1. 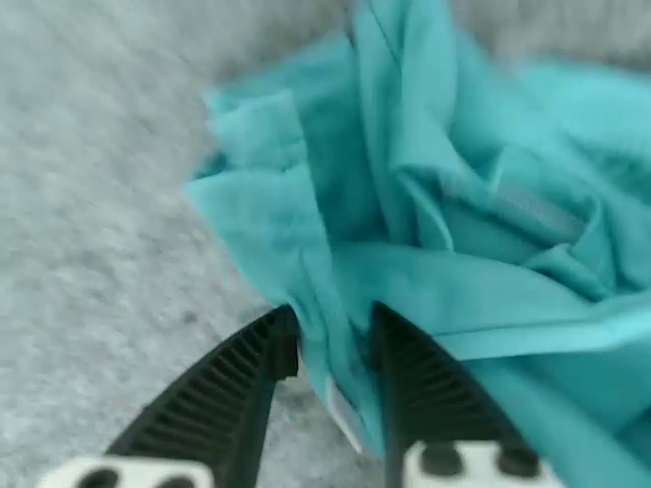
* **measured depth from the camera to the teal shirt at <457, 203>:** 14.7 centimeters.
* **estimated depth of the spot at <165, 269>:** 17.9 centimeters.
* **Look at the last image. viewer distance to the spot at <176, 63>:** 16.6 centimeters.
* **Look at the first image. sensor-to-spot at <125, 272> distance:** 18.0 centimeters.
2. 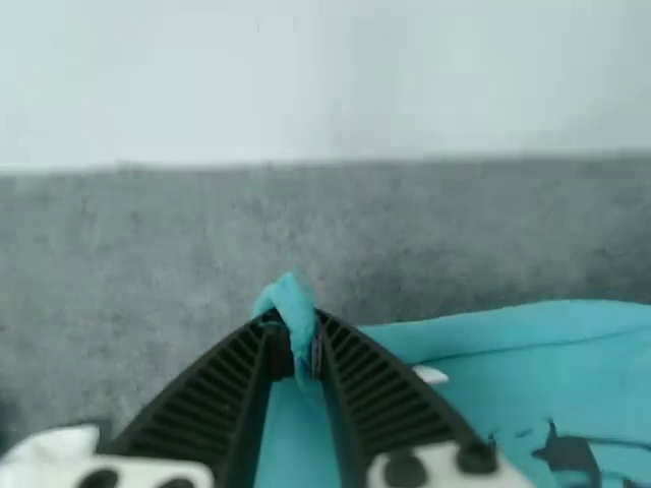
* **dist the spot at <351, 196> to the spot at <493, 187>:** 11.4 centimeters.
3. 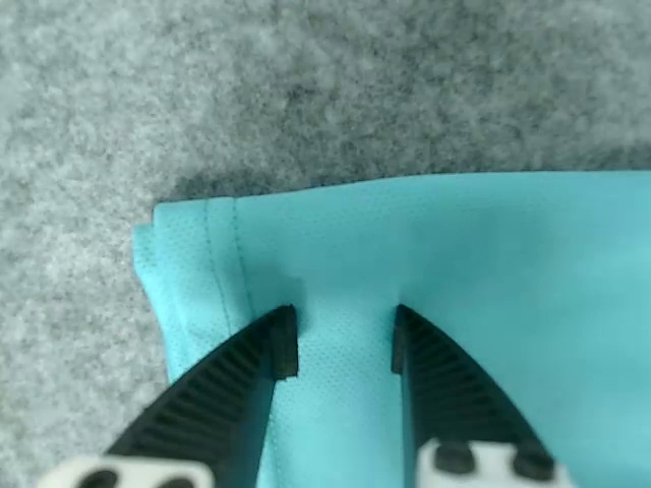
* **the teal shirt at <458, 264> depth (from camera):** 11.7 centimeters.
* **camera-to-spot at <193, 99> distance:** 10.7 centimeters.
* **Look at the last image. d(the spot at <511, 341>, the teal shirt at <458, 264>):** 2.6 centimeters.
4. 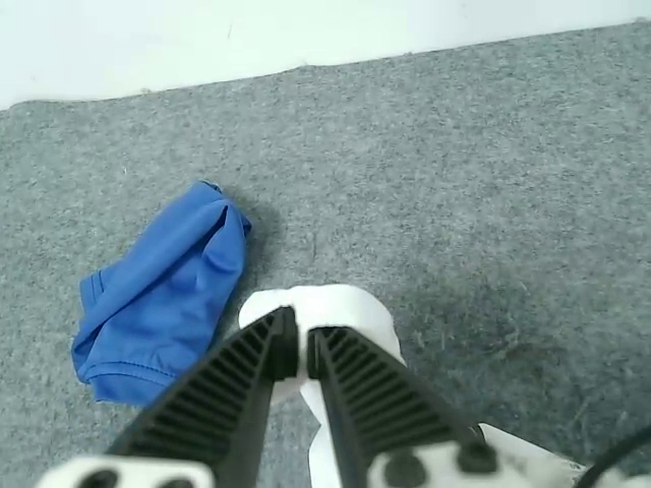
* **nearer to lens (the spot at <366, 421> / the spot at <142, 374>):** The spot at <366, 421>.
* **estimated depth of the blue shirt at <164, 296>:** 32.5 centimeters.
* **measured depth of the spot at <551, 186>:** 36.1 centimeters.
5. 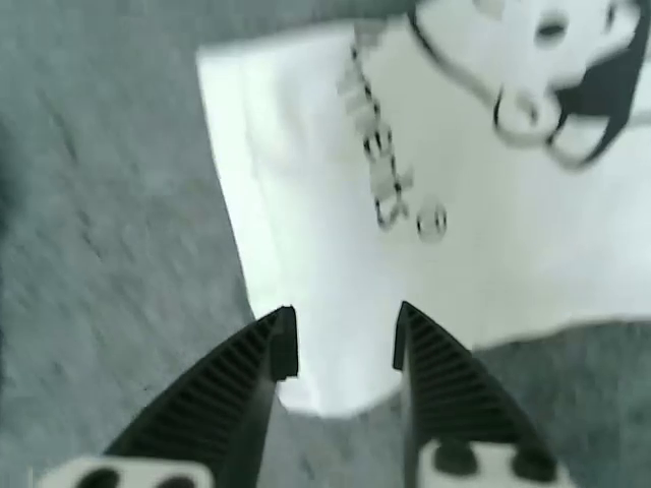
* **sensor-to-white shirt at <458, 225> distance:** 19.9 centimeters.
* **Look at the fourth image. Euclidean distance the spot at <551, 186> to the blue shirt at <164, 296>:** 30.4 centimeters.
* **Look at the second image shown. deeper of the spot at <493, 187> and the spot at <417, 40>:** The spot at <493, 187>.
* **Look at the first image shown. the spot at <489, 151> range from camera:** 15.0 centimeters.
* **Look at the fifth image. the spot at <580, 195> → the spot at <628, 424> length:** 10.2 centimeters.
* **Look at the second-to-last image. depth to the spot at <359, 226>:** 37.5 centimeters.
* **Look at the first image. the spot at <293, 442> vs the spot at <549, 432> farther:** The spot at <293, 442>.
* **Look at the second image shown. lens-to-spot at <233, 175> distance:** 35.9 centimeters.
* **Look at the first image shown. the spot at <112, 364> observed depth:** 18.7 centimeters.
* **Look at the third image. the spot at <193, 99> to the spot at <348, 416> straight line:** 9.2 centimeters.
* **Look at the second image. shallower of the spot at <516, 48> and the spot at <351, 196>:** The spot at <516, 48>.
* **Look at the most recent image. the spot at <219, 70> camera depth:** 20.4 centimeters.
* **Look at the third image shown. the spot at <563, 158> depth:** 11.3 centimeters.
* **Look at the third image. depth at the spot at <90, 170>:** 11.2 centimeters.
